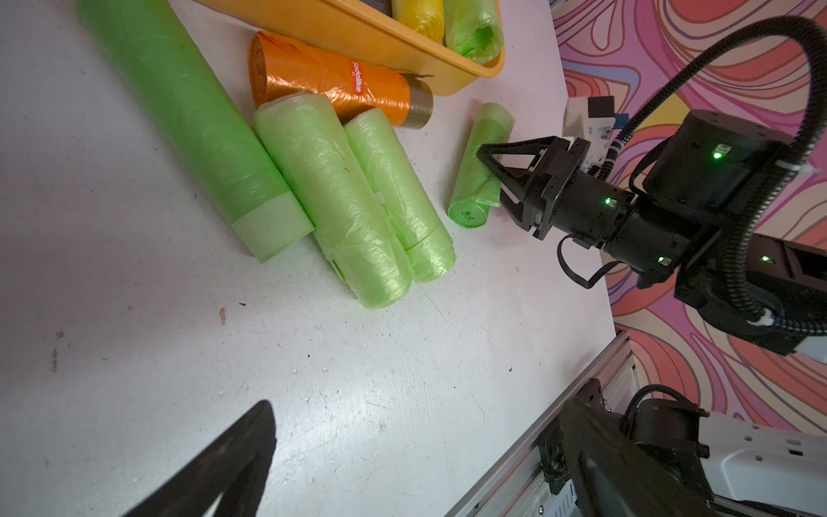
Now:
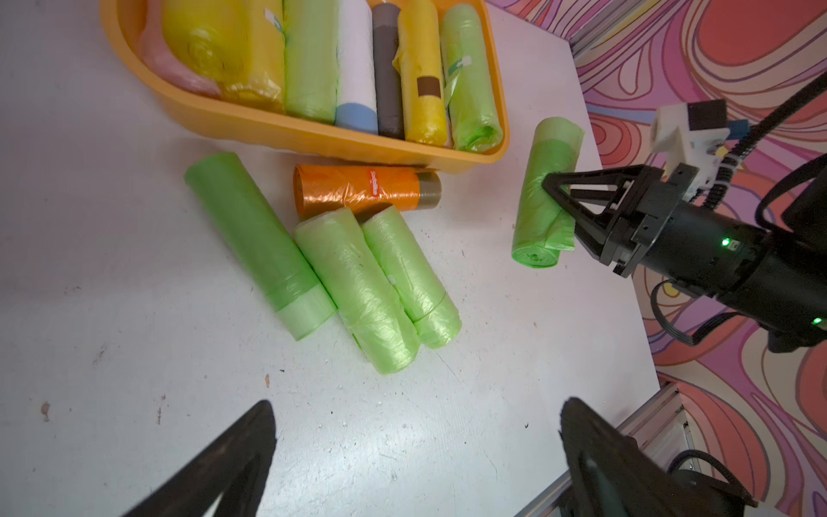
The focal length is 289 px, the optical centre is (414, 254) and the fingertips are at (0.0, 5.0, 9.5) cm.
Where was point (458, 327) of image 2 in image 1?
[453, 259]
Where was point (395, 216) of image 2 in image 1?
[383, 120]
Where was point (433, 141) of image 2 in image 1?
[428, 35]
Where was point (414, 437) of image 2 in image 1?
[402, 383]
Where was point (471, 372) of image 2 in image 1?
[459, 315]
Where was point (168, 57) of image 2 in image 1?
out of view
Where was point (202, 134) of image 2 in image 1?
out of view
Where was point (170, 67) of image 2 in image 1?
out of view
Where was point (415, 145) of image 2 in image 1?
[411, 31]
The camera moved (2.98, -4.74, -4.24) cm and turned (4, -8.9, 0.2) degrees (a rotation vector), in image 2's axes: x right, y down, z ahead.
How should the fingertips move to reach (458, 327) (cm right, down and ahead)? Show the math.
Same point in image 1: (453, 259)
Lens distortion: small, but non-square pixels can throw off triangulation
Depth ≈ 28.6 cm
Right of the camera ≈ 4.4 cm
Down from the camera ≈ 6.7 cm
From the fingertips = (right, down, depth) - fingertips = (4.4, 6.7, 28.6) - (0.0, 5.0, 9.5) = (4.4, 1.7, 19.1) cm
If I closed now, would that point be between the fingertips? no
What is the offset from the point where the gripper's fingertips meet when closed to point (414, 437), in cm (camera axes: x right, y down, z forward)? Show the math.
Same point in image 1: (402, 383)
Lens distortion: small
With the camera's turn undone = (402, 383) rotated by (-4, 8.9, -0.2) degrees = (448, 409)
Disparity in x = 448 - 414 = 34 px
Pixels from centre = 448 - 414 = 34 px
Depth = (focal length · move right - pixels from centre · move ahead) / disparity = (289 · 2.98 - 34 · (-4.24)) / 34 = (861.22 - (-144.16)) / 34 = 1005.38 / 34 = 29.6 cm
Right of the camera ≈ -0.1 cm
Down from the camera ≈ 17.6 cm
From the fingertips = (right, down, depth) - fingertips = (-0.1, 17.6, 29.6) - (0.0, 5.0, 9.5) = (-0.1, 12.6, 20.1) cm
If I closed now, would that point be between the fingertips? no
